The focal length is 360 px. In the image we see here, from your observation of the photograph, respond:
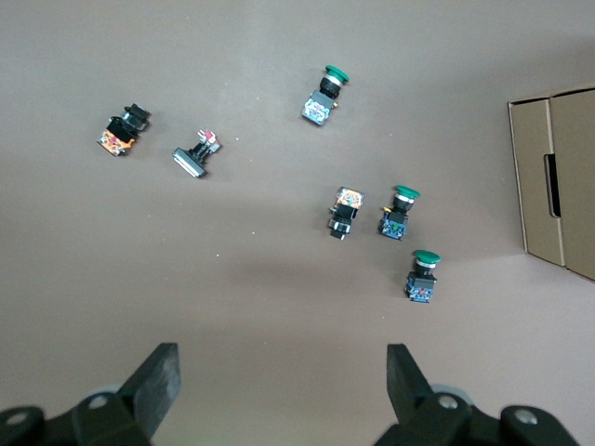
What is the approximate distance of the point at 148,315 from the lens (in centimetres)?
58.6

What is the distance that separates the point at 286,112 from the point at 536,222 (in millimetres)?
407

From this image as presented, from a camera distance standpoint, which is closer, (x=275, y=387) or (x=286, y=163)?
(x=286, y=163)

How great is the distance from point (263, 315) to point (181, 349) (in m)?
0.15

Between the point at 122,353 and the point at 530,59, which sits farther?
the point at 122,353

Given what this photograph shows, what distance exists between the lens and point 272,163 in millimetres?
542

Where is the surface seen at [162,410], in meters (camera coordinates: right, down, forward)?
(-0.054, 0.073, 0.139)

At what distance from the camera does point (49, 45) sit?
50.1 centimetres

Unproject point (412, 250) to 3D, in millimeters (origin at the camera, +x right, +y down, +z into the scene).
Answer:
(180, 42, 575)

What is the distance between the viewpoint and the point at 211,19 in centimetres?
50.0

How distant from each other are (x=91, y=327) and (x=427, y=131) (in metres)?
0.62

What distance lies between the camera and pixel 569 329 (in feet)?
2.00

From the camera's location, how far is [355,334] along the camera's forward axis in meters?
0.60

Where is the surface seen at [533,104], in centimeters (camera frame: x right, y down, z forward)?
(31.5, -16.2, 48.1)

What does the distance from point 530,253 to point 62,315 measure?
0.76 m

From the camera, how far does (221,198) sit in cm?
55.0

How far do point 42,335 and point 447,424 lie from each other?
0.69 meters

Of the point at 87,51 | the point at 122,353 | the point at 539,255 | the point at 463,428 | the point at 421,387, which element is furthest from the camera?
the point at 122,353

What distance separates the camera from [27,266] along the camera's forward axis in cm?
56.4

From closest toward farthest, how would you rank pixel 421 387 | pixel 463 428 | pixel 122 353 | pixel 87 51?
pixel 463 428, pixel 421 387, pixel 87 51, pixel 122 353

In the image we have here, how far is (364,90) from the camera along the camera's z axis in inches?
20.64

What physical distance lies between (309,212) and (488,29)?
37.0 cm

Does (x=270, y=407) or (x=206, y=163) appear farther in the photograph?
(x=270, y=407)
